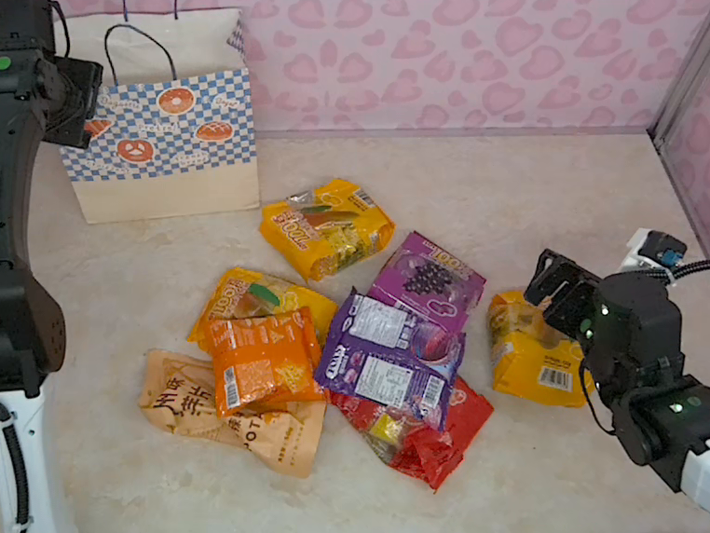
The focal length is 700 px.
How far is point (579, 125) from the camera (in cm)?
126.7
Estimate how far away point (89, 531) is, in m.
0.827
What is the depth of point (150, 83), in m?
0.908
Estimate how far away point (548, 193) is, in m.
1.154
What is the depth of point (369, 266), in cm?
104.3
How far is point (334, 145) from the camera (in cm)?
121.8
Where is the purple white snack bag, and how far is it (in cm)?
(377, 354), 87.9 cm
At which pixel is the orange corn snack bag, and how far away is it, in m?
(260, 362), 0.849 m
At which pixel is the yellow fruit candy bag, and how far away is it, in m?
(238, 293), 0.958 m
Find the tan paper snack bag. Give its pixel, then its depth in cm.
(177, 393), 86.4 cm
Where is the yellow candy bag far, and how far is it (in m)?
(327, 228), 1.033 m
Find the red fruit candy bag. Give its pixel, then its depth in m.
(426, 451), 0.840 m
